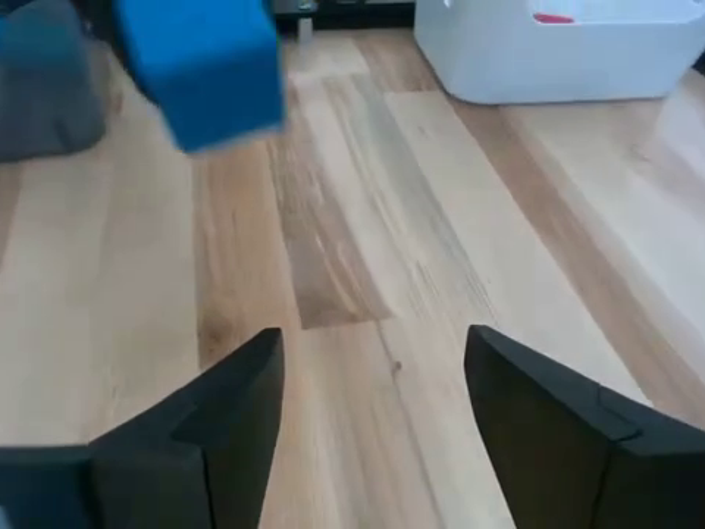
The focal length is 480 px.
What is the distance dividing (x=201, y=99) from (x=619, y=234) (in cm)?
23.2

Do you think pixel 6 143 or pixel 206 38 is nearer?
pixel 206 38

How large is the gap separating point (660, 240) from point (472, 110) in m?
0.143

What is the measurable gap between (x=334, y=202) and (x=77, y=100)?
0.149 metres

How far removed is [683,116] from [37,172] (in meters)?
0.426

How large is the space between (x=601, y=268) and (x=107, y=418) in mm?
234

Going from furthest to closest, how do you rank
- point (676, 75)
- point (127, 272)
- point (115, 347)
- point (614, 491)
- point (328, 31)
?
point (328, 31) → point (676, 75) → point (127, 272) → point (115, 347) → point (614, 491)

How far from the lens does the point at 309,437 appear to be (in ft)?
0.572

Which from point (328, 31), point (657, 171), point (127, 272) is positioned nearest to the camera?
point (127, 272)

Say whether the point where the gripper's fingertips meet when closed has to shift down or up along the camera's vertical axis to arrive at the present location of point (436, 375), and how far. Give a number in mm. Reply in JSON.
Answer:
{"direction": "down", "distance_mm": 26}

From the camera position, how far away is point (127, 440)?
57mm

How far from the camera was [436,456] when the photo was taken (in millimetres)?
175

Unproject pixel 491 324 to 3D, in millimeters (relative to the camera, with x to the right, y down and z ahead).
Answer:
(61, 27, 216)

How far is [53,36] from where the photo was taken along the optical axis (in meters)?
0.223

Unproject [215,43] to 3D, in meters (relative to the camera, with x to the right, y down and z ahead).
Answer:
(-0.033, -0.054, 0.114)

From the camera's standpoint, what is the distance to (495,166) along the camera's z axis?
0.293 meters

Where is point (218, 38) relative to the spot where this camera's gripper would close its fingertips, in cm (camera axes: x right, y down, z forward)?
(-3.8, -7.4, 0.5)

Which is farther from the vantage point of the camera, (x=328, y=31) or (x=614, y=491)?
(x=328, y=31)

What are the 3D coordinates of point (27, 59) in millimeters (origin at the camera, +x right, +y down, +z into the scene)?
(-158, -99, 223)

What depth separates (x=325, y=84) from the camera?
34.1cm

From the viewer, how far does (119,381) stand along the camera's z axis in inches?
7.12

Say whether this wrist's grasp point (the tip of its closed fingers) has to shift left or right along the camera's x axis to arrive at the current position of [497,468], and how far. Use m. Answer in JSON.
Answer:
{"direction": "right", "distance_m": 0.022}

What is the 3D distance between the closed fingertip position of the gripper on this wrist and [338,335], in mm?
96

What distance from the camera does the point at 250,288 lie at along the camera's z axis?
0.710ft

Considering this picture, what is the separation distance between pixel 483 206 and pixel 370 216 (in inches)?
2.55

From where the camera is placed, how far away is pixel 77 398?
0.572 ft

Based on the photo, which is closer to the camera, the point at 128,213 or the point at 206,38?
the point at 206,38
